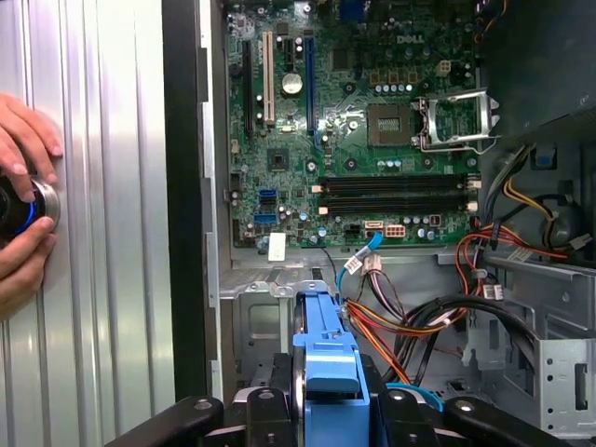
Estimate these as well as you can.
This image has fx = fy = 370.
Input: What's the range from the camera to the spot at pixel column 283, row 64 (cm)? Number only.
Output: 35.8
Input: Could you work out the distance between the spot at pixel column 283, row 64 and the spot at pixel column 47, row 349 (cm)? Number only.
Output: 38.8
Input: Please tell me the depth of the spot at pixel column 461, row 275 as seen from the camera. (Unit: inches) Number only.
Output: 13.7
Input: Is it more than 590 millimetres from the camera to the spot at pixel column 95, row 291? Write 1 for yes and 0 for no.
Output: 0
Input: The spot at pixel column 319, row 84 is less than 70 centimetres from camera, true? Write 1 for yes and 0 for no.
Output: 1
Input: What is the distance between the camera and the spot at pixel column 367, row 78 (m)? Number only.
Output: 0.359
